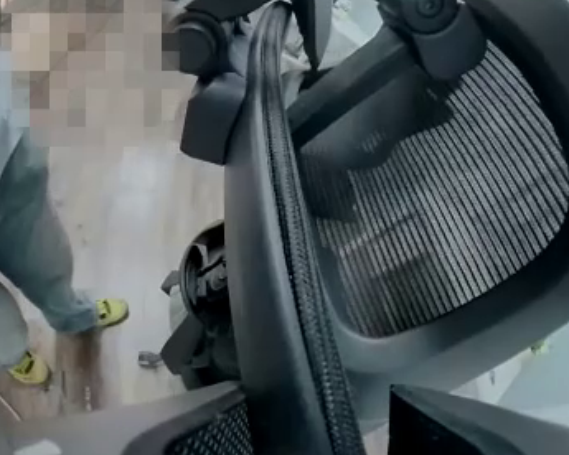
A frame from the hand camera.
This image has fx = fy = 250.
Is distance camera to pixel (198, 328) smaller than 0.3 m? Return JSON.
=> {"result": false}
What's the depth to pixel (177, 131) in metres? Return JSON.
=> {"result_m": 1.483}
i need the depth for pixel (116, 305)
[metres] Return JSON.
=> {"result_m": 0.827}
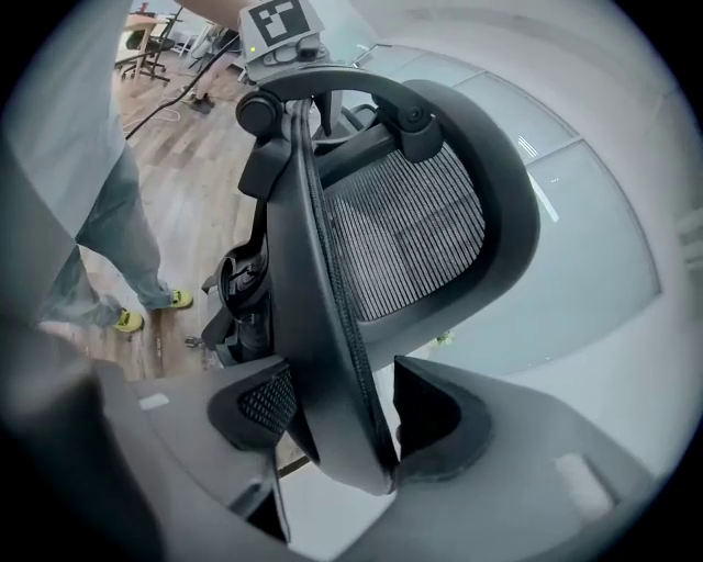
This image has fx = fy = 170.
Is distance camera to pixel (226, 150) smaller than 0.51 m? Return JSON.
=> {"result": false}
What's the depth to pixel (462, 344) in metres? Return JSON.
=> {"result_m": 0.803}
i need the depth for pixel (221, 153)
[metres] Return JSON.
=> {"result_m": 1.077}
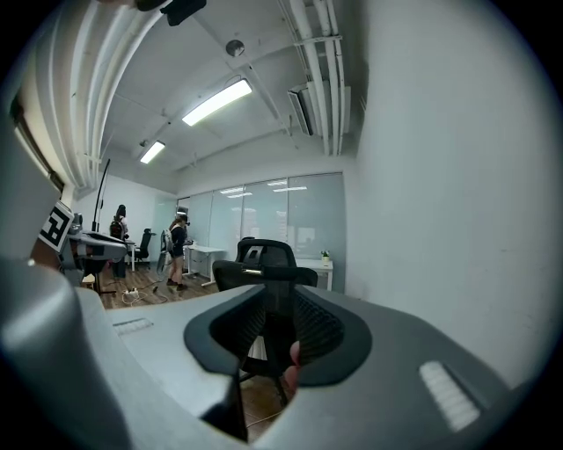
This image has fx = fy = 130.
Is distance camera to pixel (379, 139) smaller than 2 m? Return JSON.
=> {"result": true}
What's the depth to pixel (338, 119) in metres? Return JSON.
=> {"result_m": 1.450}
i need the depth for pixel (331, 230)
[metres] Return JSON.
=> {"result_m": 2.201}
